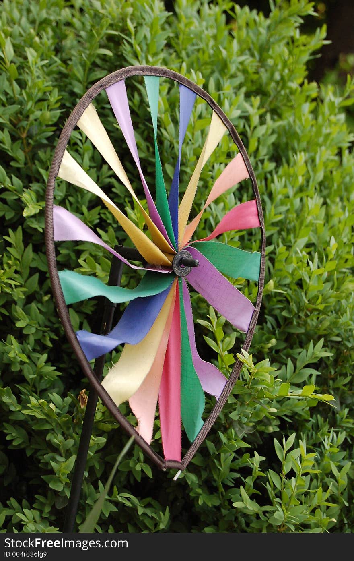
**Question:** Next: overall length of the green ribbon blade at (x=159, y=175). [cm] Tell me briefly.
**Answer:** Maybe 14.2 centimeters.

